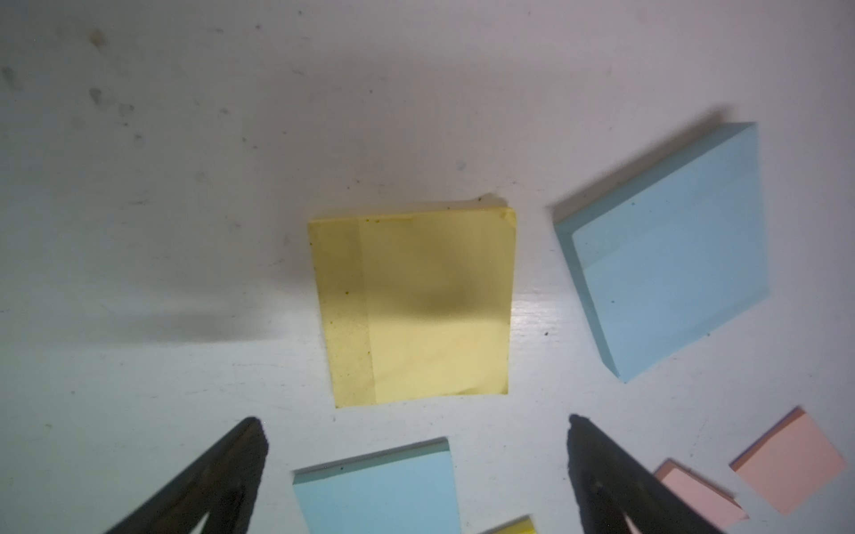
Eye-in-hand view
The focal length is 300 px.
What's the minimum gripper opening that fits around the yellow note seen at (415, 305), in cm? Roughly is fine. 8 cm or so.
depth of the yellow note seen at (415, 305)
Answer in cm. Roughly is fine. Close to 12 cm.
